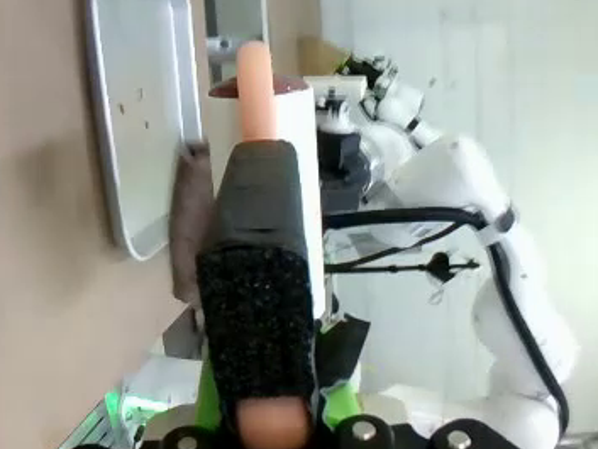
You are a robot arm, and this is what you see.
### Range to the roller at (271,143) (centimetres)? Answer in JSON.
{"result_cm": 15.3}

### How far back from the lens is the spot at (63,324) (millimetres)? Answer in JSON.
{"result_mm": 607}

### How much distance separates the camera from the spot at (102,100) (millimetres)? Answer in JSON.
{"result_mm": 662}

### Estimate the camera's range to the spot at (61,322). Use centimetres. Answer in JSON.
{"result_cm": 60.7}

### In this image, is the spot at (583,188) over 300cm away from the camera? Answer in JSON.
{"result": true}

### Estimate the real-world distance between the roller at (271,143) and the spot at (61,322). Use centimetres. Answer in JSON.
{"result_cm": 53.0}

